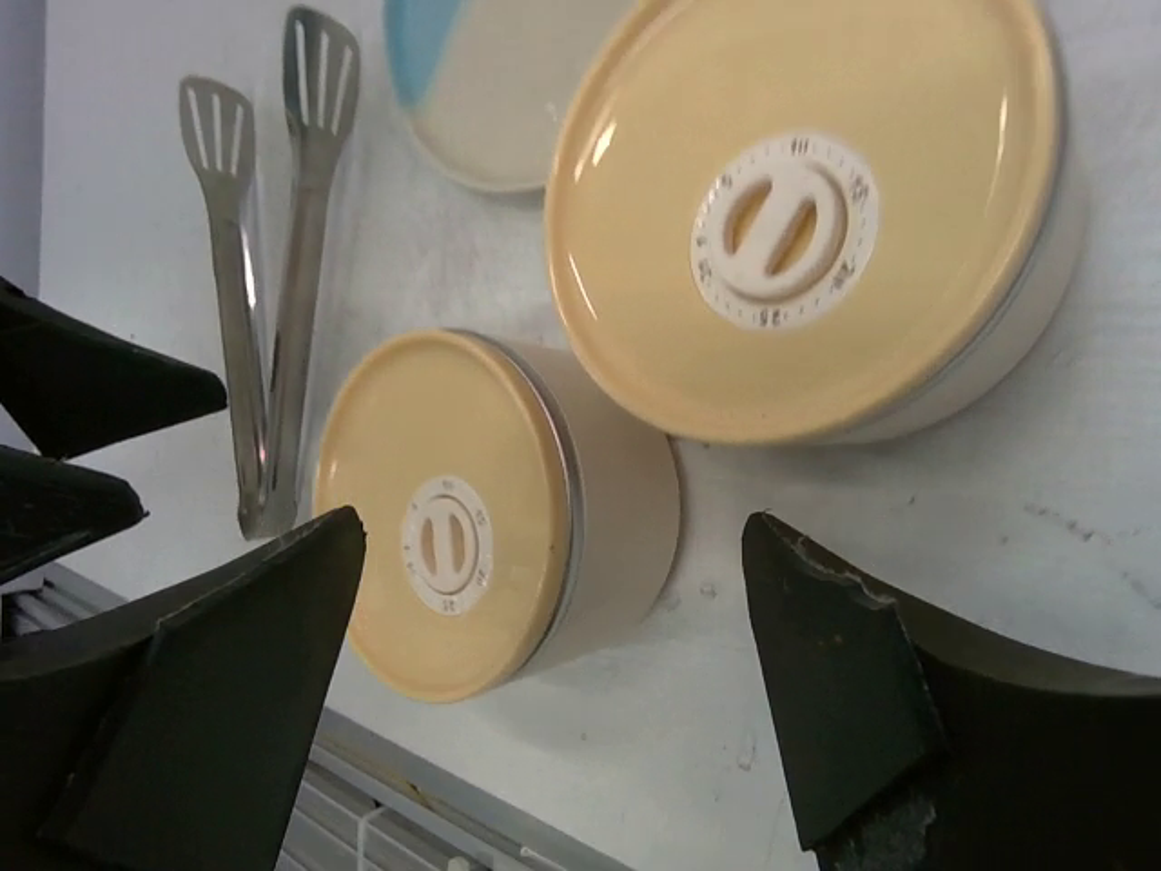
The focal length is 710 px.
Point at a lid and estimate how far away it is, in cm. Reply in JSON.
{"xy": [795, 204], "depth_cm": 14.6}
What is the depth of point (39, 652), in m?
0.072
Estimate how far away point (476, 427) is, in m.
0.209
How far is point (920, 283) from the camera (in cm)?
13.1
